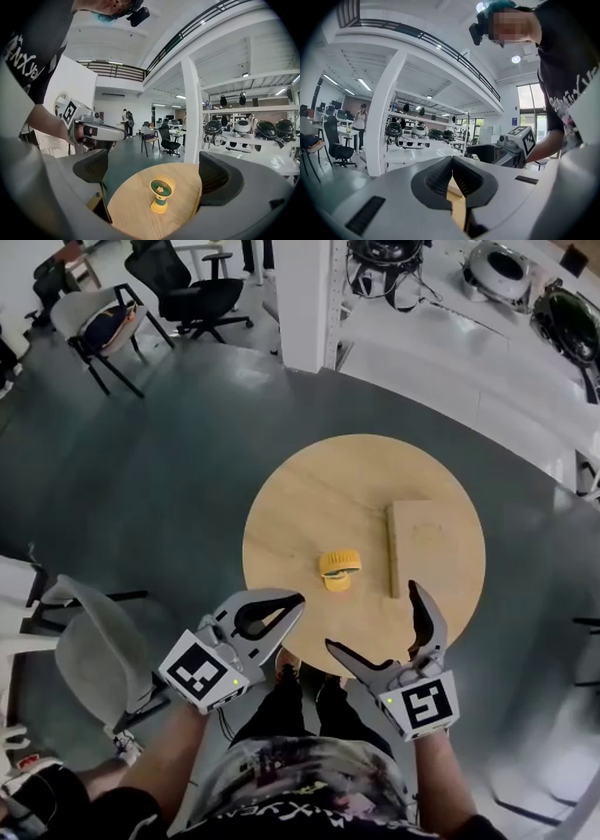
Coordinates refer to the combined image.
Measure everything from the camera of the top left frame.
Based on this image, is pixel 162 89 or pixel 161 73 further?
pixel 162 89

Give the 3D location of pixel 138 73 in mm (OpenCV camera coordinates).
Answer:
(-642, -2394, 3287)

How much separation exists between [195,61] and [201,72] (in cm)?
58.0

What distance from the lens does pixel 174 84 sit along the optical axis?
9.572ft

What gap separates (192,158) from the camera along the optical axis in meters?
1.153

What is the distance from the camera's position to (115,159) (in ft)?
5.220

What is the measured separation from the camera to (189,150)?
1.217 metres

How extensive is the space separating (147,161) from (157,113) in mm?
3185

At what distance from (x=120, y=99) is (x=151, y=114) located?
209.5 cm

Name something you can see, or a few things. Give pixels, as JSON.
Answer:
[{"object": "fan", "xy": [160, 193]}]

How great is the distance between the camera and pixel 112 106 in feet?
11.164

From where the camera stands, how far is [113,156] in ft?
5.698

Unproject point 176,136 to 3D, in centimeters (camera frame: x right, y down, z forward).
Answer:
(88.4, 62.2, 231.1)

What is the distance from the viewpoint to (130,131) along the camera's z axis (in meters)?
3.796

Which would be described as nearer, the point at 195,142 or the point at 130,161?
the point at 195,142

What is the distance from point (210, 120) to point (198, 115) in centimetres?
63.3

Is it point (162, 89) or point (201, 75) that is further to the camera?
point (162, 89)

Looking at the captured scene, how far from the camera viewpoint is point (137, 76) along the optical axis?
3.274 m
